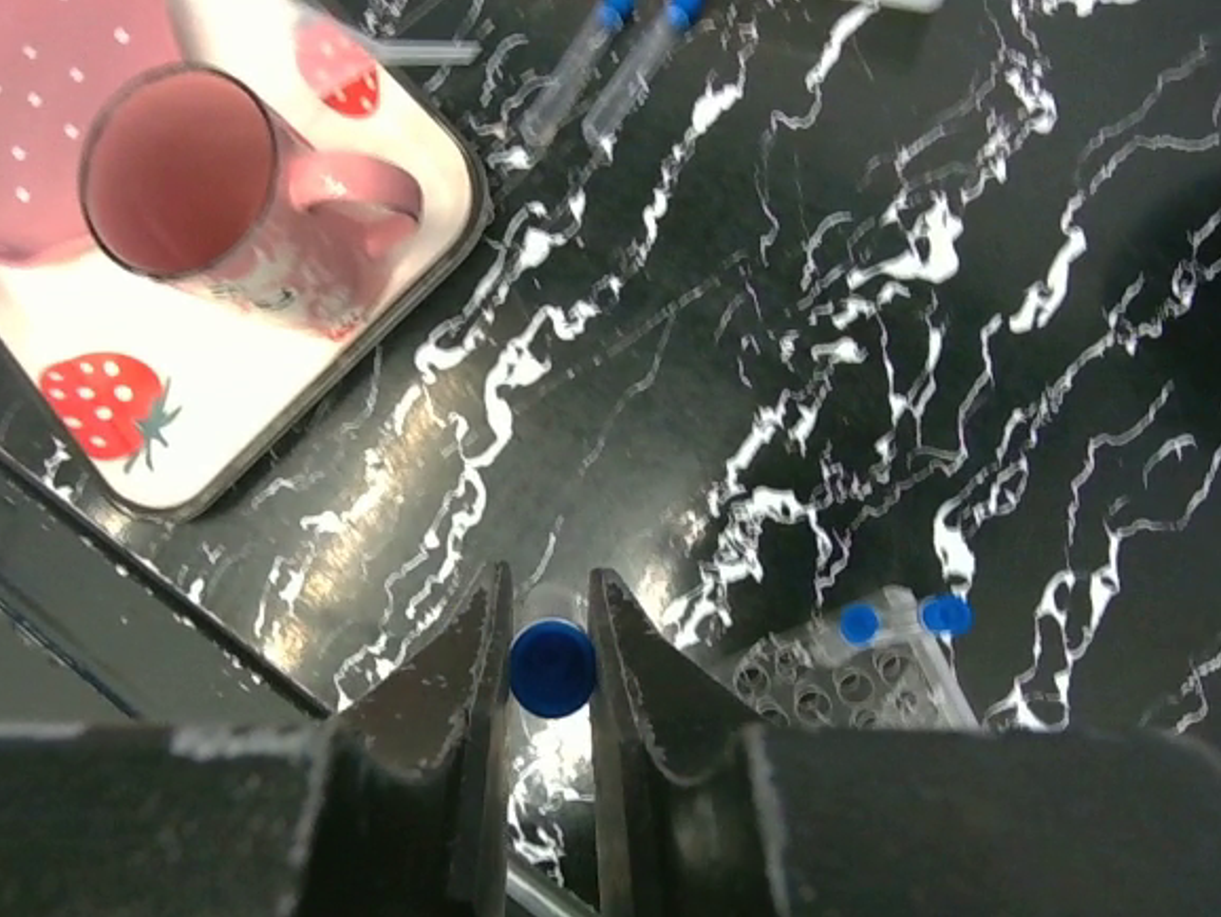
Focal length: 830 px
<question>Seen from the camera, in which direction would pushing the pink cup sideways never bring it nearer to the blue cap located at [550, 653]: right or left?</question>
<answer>left</answer>
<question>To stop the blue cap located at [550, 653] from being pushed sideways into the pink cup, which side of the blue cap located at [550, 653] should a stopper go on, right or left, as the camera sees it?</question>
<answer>left</answer>
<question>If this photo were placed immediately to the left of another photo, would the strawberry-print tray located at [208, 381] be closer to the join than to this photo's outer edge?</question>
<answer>no</answer>
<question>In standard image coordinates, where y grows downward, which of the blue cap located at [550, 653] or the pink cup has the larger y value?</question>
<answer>the blue cap</answer>
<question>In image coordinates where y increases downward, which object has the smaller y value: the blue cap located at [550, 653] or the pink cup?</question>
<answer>the pink cup</answer>
